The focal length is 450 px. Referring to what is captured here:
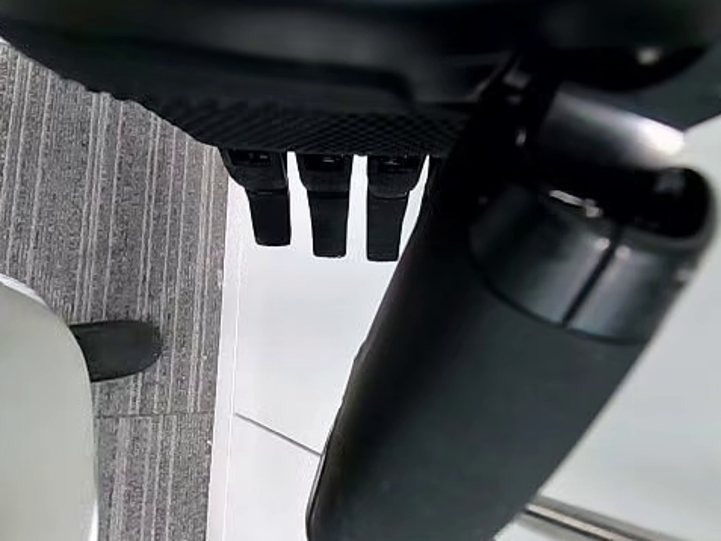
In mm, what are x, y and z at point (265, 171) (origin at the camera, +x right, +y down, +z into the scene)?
(-25, -26, 120)

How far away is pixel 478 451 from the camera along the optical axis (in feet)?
0.174

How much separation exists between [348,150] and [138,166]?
1.965ft

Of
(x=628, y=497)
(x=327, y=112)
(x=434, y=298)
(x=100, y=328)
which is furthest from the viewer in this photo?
(x=100, y=328)

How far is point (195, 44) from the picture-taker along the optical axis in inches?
1.78

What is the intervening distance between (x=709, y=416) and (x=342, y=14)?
0.122 metres

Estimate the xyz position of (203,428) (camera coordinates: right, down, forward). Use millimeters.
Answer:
(-203, 205, 581)

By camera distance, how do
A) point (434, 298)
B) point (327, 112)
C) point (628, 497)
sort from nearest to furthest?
1. point (434, 298)
2. point (327, 112)
3. point (628, 497)

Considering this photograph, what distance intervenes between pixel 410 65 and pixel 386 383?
0.035m

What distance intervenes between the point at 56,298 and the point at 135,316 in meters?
0.086

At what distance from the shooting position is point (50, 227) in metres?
0.544

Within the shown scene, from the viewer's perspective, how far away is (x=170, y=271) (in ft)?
1.941

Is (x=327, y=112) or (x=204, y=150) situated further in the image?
(x=204, y=150)

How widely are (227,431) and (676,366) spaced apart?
537 millimetres

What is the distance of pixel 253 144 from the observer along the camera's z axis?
0.257 ft

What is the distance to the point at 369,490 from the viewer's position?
0.061 metres

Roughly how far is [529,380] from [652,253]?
0.017 meters

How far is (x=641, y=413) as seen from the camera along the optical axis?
120mm

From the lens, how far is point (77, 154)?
566 millimetres

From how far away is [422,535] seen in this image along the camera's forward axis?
0.214 feet

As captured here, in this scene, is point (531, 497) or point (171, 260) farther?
point (171, 260)

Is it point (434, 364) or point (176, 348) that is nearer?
point (434, 364)

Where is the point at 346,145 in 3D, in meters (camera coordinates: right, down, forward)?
(-0.002, -0.021, 0.077)
